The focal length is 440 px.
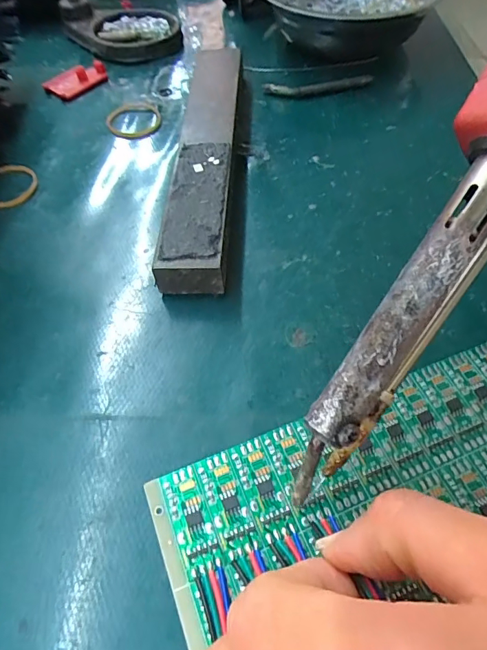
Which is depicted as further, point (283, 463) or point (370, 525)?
point (283, 463)

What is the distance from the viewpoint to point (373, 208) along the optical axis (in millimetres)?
219

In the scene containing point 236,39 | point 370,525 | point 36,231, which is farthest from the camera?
point 236,39

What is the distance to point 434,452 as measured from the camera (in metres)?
0.148

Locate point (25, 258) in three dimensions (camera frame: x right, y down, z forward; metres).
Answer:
(-0.104, -0.031, 0.211)

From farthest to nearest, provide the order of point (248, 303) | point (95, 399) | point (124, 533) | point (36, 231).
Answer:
point (36, 231), point (248, 303), point (95, 399), point (124, 533)

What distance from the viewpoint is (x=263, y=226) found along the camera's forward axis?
8.46 inches

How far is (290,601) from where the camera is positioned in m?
0.085

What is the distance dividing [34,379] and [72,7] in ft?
1.108

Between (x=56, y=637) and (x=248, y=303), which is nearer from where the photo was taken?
(x=56, y=637)

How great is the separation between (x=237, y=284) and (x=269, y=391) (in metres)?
0.053

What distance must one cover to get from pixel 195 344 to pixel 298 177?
0.376ft

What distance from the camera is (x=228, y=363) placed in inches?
6.82

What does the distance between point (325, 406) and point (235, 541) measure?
2.11 inches

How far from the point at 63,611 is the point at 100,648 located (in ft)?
0.048

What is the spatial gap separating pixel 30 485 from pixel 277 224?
0.493 ft

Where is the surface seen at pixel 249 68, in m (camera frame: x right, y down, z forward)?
(0.004, -0.178, 0.310)

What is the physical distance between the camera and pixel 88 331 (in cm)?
18.4

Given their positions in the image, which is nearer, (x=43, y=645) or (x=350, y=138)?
(x=43, y=645)

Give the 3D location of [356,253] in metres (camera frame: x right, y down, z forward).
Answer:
(0.052, -0.033, 0.204)

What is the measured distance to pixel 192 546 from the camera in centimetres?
13.5

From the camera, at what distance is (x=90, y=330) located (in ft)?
0.606

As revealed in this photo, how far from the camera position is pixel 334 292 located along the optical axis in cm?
19.1
